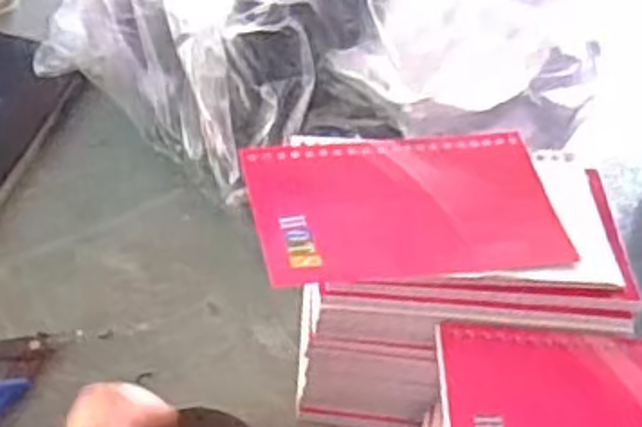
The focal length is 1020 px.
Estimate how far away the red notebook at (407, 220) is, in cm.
43.2
